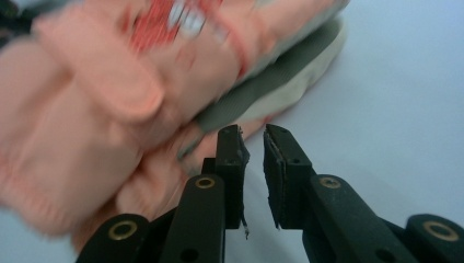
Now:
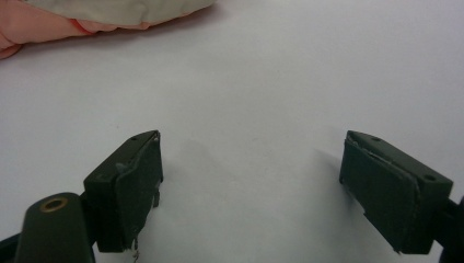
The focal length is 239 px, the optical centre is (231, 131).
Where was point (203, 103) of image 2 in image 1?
[326, 149]
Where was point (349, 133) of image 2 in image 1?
on the gripper
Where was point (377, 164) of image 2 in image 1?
on the gripper
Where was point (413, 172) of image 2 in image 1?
on the gripper
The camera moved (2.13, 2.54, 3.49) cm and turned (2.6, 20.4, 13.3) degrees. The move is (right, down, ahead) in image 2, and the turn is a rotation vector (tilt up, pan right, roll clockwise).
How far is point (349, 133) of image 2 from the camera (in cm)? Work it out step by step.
Match in image 1: it moves with the camera, so can't triangulate
Depth ~ 8.7 cm
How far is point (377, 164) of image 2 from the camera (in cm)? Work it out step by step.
Match in image 1: it moves with the camera, so can't triangulate
Depth ~ 7.0 cm
